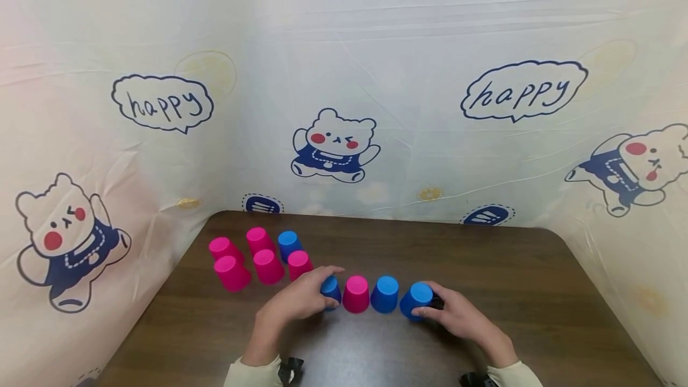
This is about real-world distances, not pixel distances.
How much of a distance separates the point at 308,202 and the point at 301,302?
36.0 cm

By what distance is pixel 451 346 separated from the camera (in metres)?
0.497

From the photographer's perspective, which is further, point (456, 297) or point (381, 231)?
point (381, 231)

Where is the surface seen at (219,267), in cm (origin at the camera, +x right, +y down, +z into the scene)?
(-28.0, 17.4, 52.9)

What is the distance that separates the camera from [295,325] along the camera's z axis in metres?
0.515

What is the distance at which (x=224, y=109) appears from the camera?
0.479m

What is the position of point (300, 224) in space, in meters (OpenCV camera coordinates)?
(-0.154, 0.102, 0.736)

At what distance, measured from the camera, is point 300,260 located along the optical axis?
1.779ft

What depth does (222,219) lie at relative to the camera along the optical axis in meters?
0.753

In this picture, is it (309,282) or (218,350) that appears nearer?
(309,282)

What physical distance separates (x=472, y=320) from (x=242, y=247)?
1.764 feet

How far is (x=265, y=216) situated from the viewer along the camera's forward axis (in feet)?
2.513

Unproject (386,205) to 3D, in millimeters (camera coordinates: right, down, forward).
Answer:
(90, 37, 691)

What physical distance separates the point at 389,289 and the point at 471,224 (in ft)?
1.282

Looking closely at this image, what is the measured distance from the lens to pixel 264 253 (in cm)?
54.8

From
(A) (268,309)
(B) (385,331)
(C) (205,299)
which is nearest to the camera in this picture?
(A) (268,309)

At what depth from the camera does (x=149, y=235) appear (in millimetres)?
588

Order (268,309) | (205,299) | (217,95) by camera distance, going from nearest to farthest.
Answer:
(268,309) < (217,95) < (205,299)

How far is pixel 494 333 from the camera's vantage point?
0.410 m

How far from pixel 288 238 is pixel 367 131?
1.060 ft

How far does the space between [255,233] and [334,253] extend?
0.203 m

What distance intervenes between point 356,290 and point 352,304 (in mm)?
80

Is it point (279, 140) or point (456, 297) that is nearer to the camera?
point (456, 297)
